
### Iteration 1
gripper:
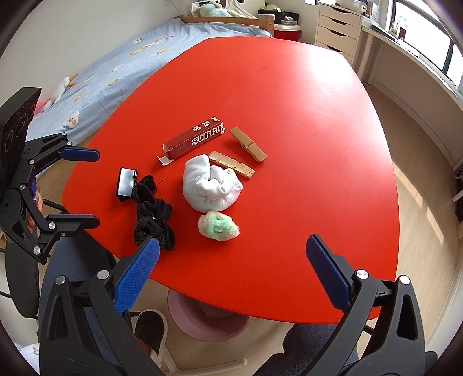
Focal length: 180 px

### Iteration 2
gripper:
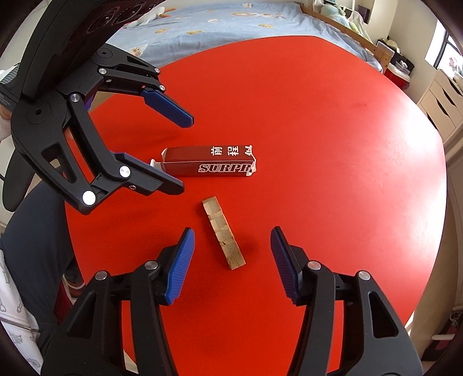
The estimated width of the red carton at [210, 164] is 27 millimetres.
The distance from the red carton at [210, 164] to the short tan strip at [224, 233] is 57 millimetres.
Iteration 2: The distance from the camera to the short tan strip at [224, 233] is 131 millimetres.
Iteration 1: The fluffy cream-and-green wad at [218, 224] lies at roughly 153 millimetres from the camera.
